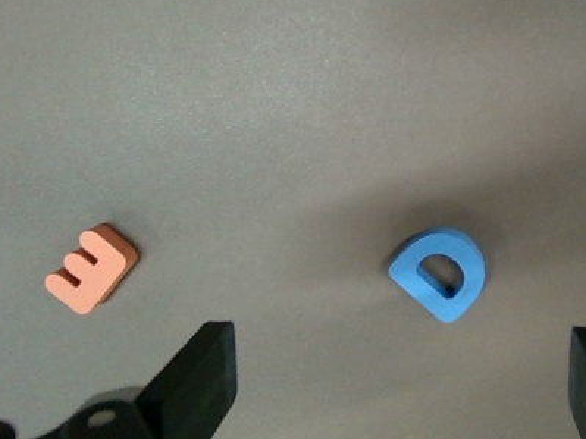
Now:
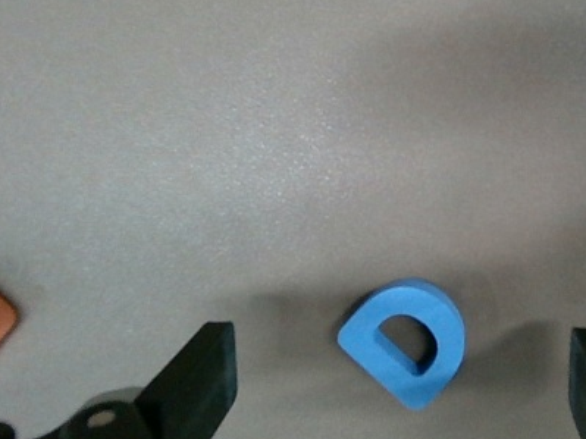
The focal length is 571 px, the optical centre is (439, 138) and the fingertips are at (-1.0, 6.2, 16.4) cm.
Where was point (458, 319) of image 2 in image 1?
[480, 257]
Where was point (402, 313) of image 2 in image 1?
[436, 252]
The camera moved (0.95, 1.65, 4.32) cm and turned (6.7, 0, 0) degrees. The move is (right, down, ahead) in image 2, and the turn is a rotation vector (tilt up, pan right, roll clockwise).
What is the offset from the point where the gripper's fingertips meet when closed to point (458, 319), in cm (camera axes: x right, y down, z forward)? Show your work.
Same point in image 1: (480, 257)
Lens distortion: small
Corrected for the turn = (480, 257) rotated by (-6.7, 0, 0) degrees = (481, 329)
Shift in x = 481 - 458 = 23 px
Pixels from centre = 481 - 439 = 42 px
Depth = (focal length * move right - pixels from centre * move ahead) / shift = (571 * 0.95 - 42 * 4.32) / 23 = (542.45 - 181.44) / 23 = 361.01 / 23 = 15.7 cm
Right of the camera = (x - centre x) * depth / focal length = (458 - 439) * 15.7 / 571 = 0.5 cm
Down from the camera = (y - centre y) * depth / focal length = (319 - 138) * 15.7 / 571 = 5.0 cm
From the fingertips = (right, down, depth) - fingertips = (0.5, 5.0, 15.7) - (-1.0, 6.2, 16.4) = (1.5, -1.2, -0.7) cm
Between the fingers? maybe
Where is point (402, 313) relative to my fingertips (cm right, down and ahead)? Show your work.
Same point in image 1: (436, 252)
Lens distortion: small
Corrected for the turn = (436, 252) rotated by (-6.7, 0, 0) degrees = (436, 323)
Shift in x = 436 - 402 = 34 px
Pixels from centre = 436 - 439 = -3 px
Depth = (focal length * move right - pixels from centre * move ahead) / shift = (571 * 0.95 - (-3) * 4.32) / 34 = (542.45 - (-12.96)) / 34 = 555.41 / 34 = 16.3 cm
Right of the camera = (x - centre x) * depth / focal length = (402 - 439) * 16.3 / 571 = -1.1 cm
Down from the camera = (y - centre y) * depth / focal length = (313 - 138) * 16.3 / 571 = 5.0 cm
From the fingertips = (right, down, depth) - fingertips = (-1.1, 5.0, 16.3) - (-1.0, 6.2, 16.4) = (-0.1, -1.2, -0.1) cm
Between the fingers? maybe
